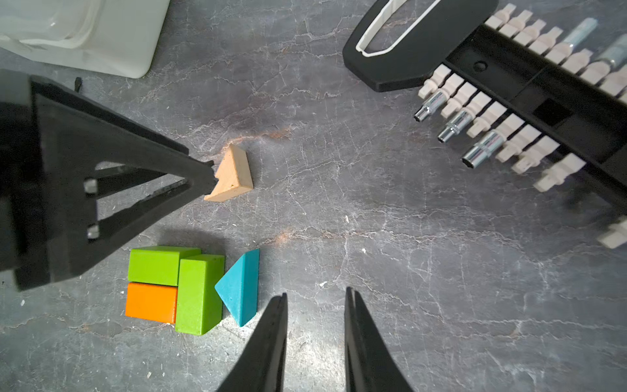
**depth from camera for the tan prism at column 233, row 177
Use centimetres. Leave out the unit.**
21.2

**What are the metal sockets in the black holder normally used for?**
Turning nuts and bolts

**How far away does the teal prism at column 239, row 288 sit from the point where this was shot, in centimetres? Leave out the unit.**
19.4

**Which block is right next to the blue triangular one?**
A green block is right next to it, on its left.

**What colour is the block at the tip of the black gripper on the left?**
Tan, or light orange

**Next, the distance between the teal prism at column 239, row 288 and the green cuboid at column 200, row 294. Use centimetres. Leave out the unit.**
4.1

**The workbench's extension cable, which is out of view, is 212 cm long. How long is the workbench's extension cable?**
212 cm

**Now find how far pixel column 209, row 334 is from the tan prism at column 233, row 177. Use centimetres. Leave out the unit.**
15.5

